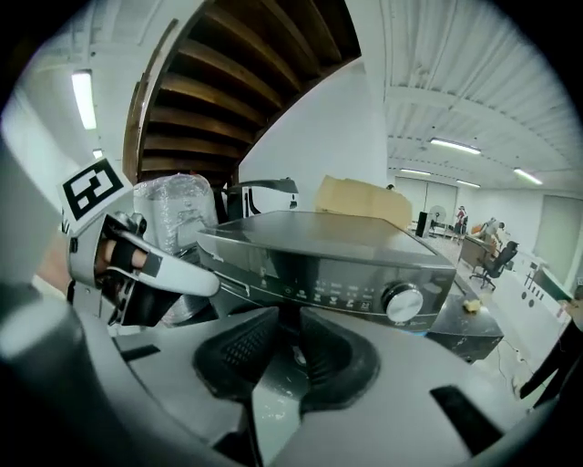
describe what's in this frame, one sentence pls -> A fisheye wrist view shows black gripper jaws in front of a silver countertop appliance with a knob, with a second gripper bearing a square marker on the left, and a staircase and a white workspace behind.
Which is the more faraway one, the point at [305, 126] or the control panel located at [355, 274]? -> point at [305, 126]
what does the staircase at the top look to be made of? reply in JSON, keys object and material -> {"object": "staircase", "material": "wood"}
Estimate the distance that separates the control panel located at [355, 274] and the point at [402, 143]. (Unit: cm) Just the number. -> 438.7
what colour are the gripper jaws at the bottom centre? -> The gripper jaws are black.
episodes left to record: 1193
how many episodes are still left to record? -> There are 1193 episodes left to record.
